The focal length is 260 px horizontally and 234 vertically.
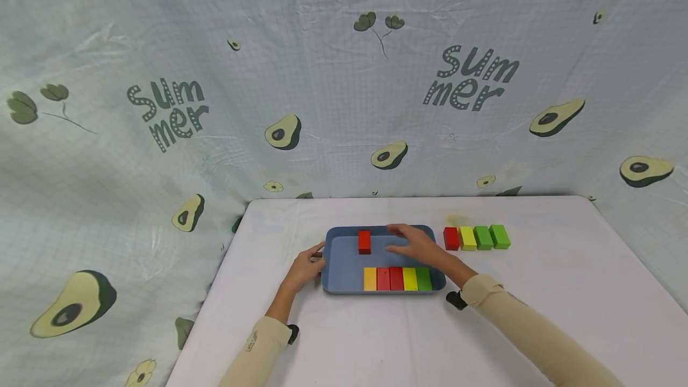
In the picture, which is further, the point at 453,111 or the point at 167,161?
the point at 453,111

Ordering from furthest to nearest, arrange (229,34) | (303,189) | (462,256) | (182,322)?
1. (303,189)
2. (462,256)
3. (182,322)
4. (229,34)

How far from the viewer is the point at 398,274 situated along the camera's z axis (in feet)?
1.93

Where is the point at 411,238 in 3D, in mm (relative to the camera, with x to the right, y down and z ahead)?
(134, 102, 530)

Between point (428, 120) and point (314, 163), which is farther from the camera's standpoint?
point (314, 163)

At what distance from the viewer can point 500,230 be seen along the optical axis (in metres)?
0.64

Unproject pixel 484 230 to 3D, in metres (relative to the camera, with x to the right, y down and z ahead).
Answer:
(0.344, 0.102, 0.645)

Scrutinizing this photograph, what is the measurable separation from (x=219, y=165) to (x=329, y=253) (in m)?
0.37

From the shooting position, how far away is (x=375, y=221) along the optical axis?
725 mm

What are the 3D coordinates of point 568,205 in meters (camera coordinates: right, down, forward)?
(0.628, 0.037, 0.730)

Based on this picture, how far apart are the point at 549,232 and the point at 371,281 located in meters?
0.48

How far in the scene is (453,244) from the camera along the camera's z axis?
2.105 ft

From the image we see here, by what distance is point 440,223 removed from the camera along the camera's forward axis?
697mm

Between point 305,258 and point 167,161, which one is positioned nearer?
point 167,161

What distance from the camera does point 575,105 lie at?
1.794 ft

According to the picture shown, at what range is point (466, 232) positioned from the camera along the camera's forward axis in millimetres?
645

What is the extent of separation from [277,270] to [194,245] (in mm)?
195

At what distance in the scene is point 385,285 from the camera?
0.57 m

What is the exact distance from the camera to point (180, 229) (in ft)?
1.78

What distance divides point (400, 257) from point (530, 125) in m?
0.46

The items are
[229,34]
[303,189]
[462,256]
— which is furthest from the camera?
[303,189]

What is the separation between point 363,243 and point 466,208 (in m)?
0.34

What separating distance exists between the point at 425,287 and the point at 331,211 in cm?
34.3
